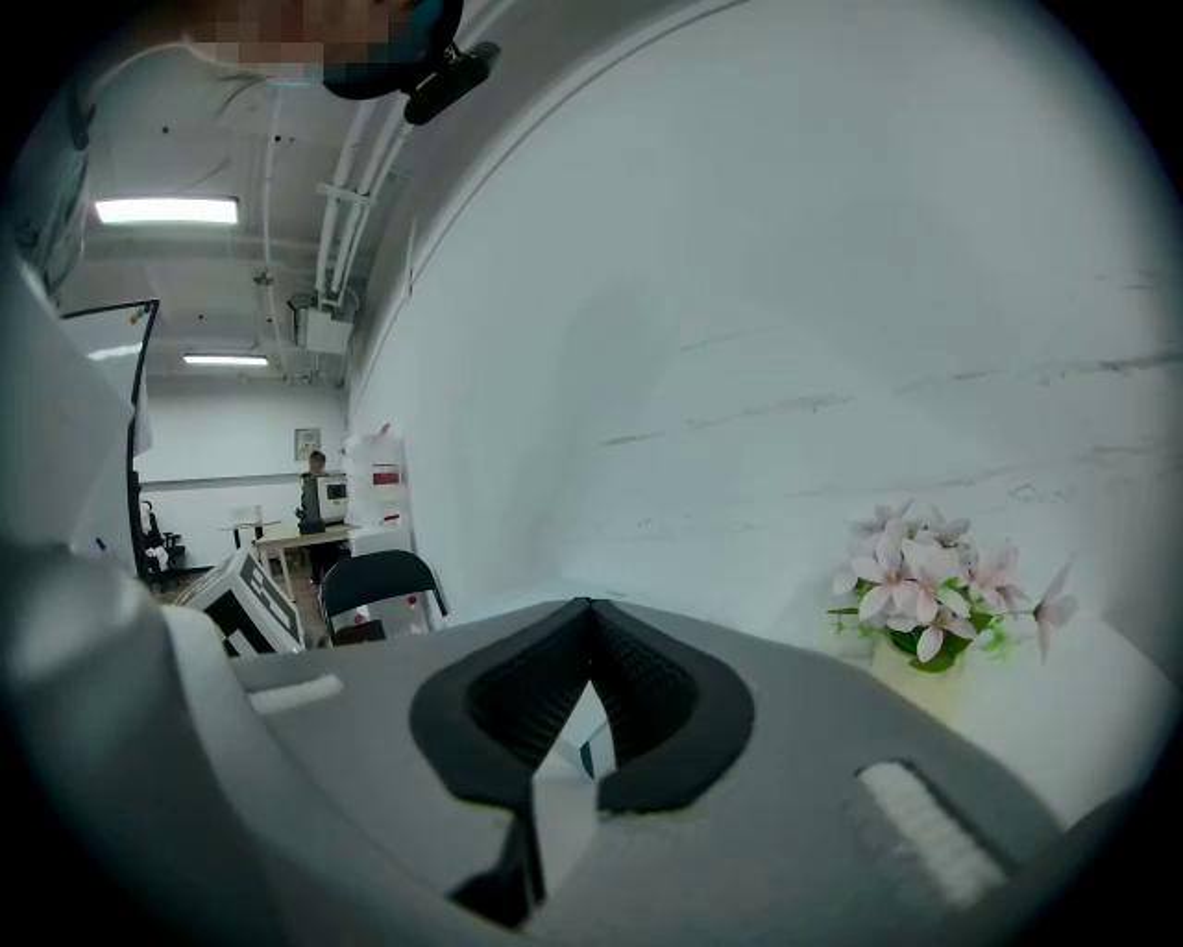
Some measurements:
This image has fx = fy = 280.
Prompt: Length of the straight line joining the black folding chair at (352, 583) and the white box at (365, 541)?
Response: 29.7 cm

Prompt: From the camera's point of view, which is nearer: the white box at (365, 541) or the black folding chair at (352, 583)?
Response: the black folding chair

